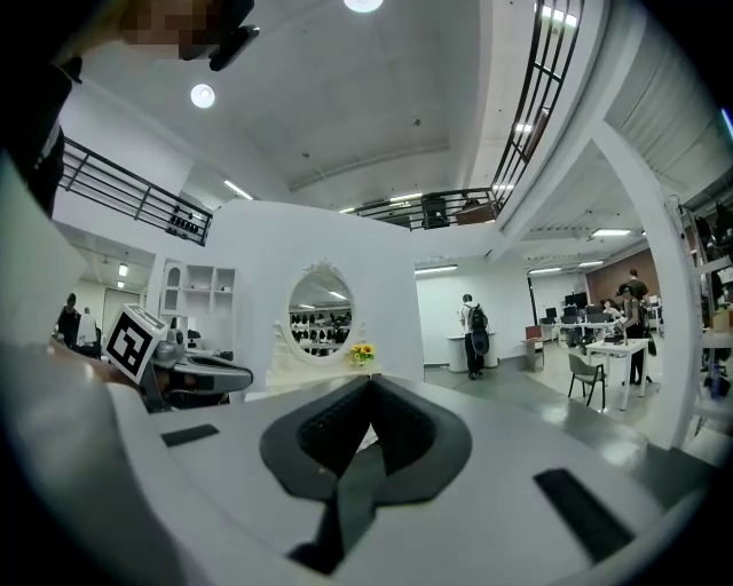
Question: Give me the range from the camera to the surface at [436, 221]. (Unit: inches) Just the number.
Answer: 127.5

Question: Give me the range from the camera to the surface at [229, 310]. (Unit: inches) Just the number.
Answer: 73.2

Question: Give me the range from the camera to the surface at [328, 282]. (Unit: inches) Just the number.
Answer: 46.8

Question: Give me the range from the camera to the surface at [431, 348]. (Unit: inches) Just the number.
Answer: 151.3

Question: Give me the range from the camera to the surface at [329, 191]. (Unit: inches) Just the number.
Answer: 227.7

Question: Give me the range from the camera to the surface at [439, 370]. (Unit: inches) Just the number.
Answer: 137.8

